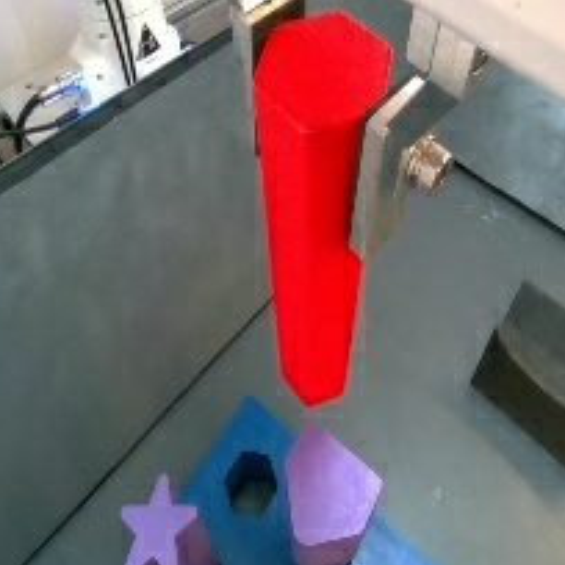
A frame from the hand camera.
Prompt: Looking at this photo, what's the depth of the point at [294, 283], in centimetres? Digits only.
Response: 16.5

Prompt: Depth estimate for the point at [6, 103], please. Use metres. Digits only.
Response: 0.719

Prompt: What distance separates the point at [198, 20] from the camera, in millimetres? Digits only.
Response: 914

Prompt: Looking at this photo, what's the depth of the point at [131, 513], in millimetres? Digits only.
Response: 249

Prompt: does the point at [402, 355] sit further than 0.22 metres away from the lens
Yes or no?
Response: Yes.

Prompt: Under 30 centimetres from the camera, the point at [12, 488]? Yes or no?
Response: No.

